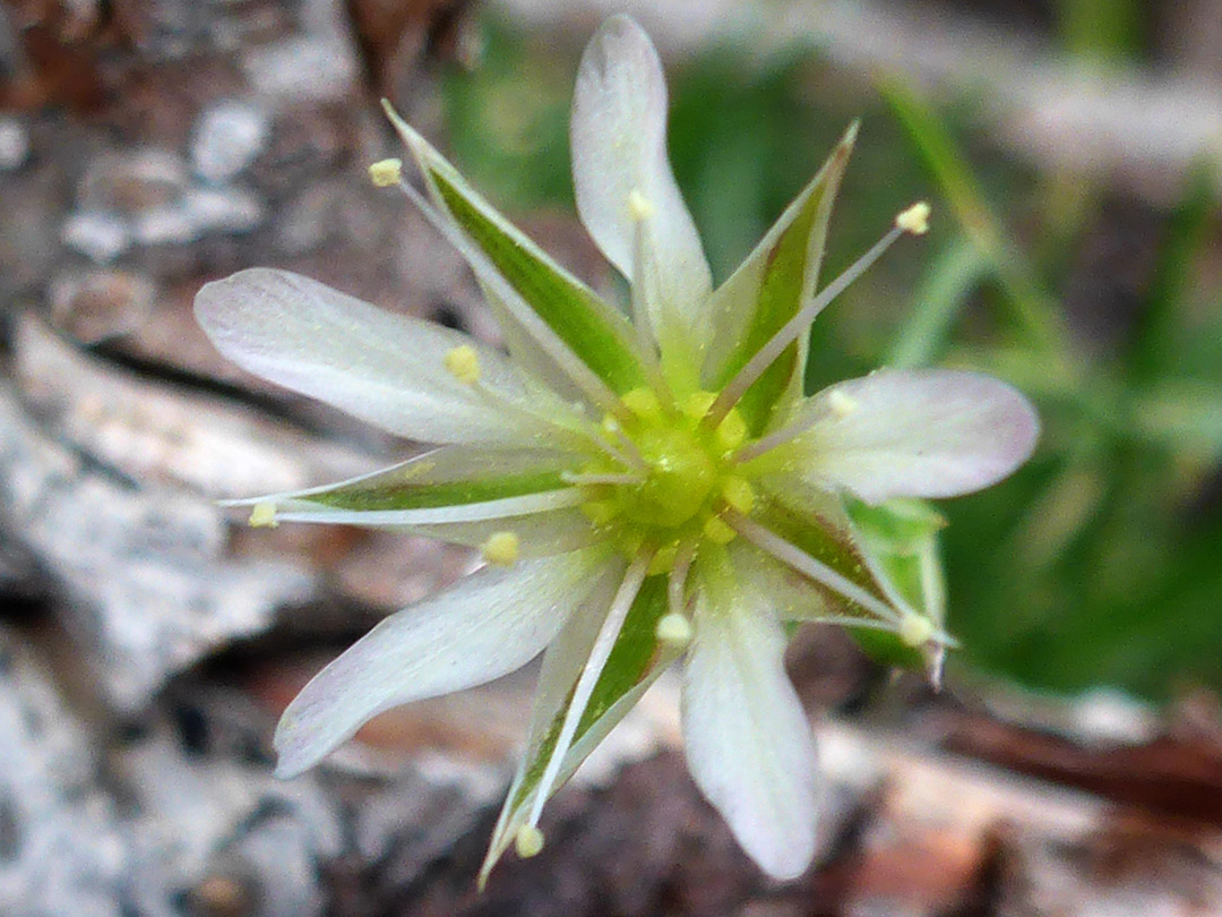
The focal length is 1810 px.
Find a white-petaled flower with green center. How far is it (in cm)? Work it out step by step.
Position in the image: (629, 470)
Edge pixels: (239, 274), (935, 666)
Size in the image = √((935 − 239)² + (666 − 274)²) = 799 px
Physical size ≈ 1.1 cm
Depth = focal length × physical size ÷ size in the image = 1810 × 1.1 ÷ 799 = 2.5 cm
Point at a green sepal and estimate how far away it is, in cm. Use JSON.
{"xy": [437, 480], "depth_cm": 2.5}
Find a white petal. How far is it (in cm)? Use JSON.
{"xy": [360, 358], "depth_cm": 2.4}
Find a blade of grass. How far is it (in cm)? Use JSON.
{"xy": [978, 217], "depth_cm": 3.7}
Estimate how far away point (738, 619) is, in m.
0.024
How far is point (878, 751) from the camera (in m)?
0.032
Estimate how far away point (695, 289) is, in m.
0.025
